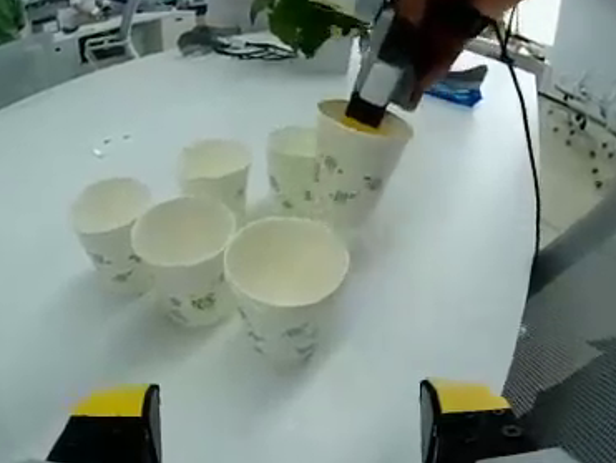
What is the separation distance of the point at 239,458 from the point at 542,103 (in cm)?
501.2

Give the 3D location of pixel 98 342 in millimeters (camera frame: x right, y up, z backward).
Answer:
(-165, -89, -235)

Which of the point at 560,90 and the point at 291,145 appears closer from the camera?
the point at 291,145

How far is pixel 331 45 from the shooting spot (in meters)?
0.814

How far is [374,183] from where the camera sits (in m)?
0.257

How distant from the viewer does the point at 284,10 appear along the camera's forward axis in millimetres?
744

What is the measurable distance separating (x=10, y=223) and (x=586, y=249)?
706 mm

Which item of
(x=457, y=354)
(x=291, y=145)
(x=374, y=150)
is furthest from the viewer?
(x=291, y=145)

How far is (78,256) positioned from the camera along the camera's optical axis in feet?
0.995

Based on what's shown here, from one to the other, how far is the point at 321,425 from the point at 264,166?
335 mm

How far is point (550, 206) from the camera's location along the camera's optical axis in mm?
1916

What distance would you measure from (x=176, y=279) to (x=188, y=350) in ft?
0.219

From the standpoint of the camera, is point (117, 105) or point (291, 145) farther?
point (117, 105)

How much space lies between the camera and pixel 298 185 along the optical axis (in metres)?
0.346

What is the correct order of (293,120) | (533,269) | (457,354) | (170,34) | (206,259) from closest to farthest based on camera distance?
(206,259) < (457,354) < (533,269) < (293,120) < (170,34)

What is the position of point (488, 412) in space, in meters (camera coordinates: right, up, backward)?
(0.051, -0.050, -0.080)

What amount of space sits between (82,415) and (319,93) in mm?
739

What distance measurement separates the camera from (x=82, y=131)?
53.1cm

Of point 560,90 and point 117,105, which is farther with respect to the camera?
point 560,90

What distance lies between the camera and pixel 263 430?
20.3cm

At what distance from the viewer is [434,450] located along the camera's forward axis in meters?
0.073

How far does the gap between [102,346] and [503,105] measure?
1.041 m

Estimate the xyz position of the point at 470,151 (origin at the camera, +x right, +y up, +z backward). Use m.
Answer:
(0.286, 0.138, -0.561)
